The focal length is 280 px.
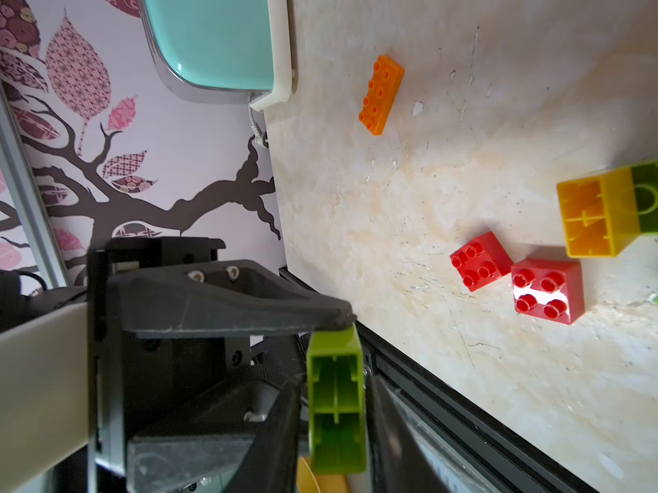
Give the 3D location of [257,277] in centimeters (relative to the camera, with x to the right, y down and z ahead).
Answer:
(-3.5, 1.4, 13.6)

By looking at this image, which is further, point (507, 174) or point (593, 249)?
point (507, 174)

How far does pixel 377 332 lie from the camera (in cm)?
39.1

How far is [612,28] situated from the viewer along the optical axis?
0.14 metres

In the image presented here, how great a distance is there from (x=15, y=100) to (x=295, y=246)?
1.776 feet

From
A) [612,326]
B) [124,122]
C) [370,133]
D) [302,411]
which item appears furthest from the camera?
[124,122]

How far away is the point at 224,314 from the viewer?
9.8cm

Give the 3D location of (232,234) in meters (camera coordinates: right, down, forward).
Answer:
(-0.239, -0.030, 0.687)

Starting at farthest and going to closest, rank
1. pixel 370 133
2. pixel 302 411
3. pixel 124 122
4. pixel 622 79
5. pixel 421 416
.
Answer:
pixel 124 122, pixel 421 416, pixel 370 133, pixel 622 79, pixel 302 411

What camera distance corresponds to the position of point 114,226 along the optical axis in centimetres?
57.4

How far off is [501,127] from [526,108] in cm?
1.8

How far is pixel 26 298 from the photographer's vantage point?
0.14 meters

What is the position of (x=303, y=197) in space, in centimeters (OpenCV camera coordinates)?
(-4.8, -8.7, 51.5)

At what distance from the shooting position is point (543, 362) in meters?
0.20

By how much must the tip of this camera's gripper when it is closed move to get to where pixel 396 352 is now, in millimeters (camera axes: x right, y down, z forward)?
(87, 82, 271)

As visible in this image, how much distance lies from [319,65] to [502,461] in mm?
462

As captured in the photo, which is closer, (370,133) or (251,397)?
(251,397)

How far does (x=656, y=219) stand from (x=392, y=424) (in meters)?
0.15

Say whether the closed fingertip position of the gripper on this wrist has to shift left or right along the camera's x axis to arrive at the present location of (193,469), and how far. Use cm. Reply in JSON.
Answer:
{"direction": "left", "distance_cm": 4.9}

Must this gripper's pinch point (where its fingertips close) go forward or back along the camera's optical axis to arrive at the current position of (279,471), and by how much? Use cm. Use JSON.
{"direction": "back", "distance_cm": 3.2}

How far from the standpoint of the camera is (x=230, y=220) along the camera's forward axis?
0.68m

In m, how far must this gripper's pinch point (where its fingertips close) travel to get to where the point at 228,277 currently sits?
0.07

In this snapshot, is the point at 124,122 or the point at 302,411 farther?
the point at 124,122

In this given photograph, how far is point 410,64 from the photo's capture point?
24.4 centimetres

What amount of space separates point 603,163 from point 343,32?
28.6 cm

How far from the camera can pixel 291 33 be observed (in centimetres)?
41.9

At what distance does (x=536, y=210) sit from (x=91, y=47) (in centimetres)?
73.9
